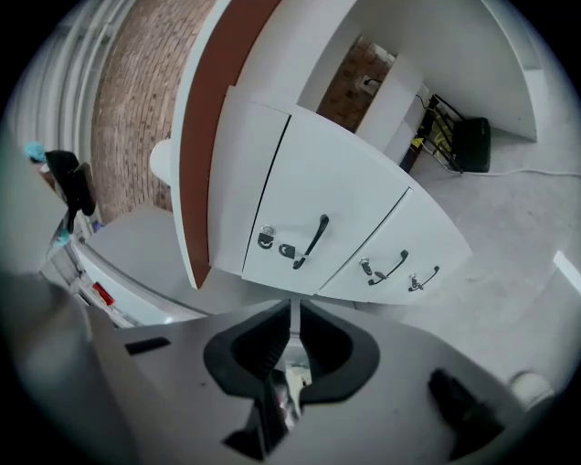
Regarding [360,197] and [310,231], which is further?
[310,231]

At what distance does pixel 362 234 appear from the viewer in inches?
8.22

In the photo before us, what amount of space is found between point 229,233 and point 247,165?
0.120m

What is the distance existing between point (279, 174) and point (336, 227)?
0.111 m

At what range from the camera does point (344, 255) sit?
0.238 meters

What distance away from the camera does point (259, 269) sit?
27.6 cm

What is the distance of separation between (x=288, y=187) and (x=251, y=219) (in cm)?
7.8

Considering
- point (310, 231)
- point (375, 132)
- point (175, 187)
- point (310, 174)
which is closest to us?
point (175, 187)

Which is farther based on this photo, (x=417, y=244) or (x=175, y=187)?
(x=417, y=244)

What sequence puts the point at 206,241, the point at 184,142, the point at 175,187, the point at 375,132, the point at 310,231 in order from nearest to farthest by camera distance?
the point at 184,142 < the point at 175,187 < the point at 310,231 < the point at 206,241 < the point at 375,132

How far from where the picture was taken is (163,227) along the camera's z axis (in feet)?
2.070

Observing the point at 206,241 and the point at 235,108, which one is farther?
the point at 206,241

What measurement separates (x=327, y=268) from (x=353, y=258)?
53 millimetres

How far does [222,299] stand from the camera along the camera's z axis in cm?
48.9

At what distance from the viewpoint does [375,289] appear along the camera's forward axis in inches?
12.54

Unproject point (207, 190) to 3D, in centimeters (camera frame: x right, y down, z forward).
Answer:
(-12.3, -6.2, 18.4)

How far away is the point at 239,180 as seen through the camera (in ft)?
0.571

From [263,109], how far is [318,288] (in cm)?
34.0

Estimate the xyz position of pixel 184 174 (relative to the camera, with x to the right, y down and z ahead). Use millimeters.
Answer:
(-111, -62, 120)

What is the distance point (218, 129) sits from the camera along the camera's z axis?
0.135 meters

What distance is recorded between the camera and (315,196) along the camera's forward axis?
0.177 meters

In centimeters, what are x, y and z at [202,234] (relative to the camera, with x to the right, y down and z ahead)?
(-15.2, 0.3, 21.6)

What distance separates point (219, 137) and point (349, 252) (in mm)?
263
